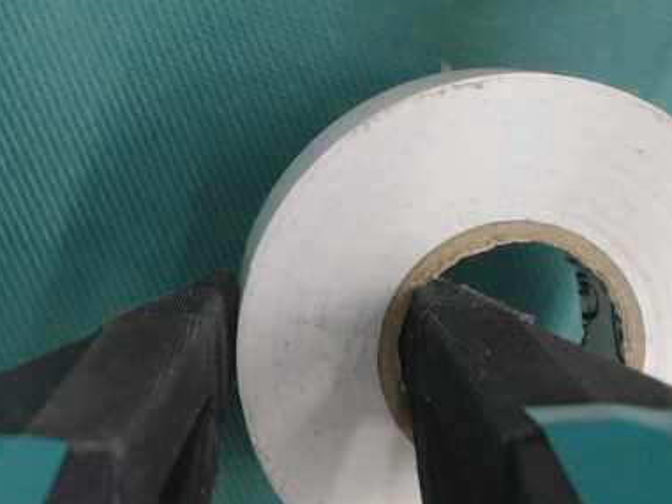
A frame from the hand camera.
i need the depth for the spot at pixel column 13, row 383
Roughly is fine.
11 centimetres, roughly.
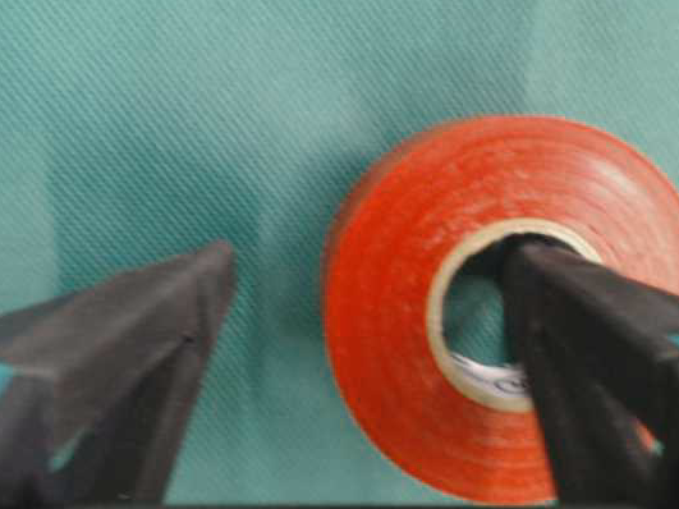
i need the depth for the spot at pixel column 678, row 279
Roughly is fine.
15 centimetres, roughly.
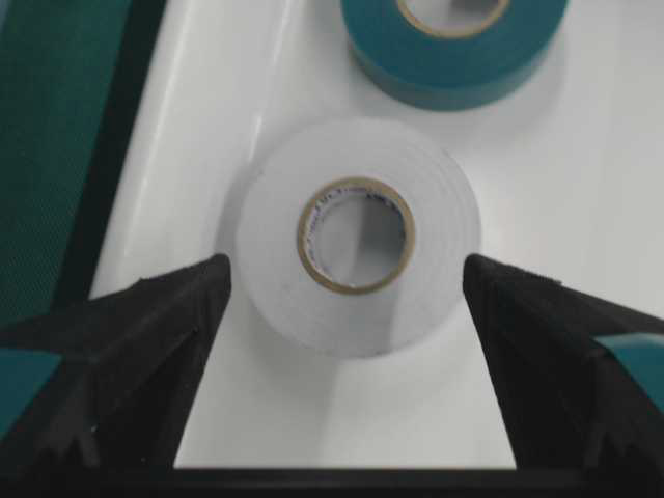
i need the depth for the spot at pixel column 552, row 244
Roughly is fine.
21 centimetres, roughly.
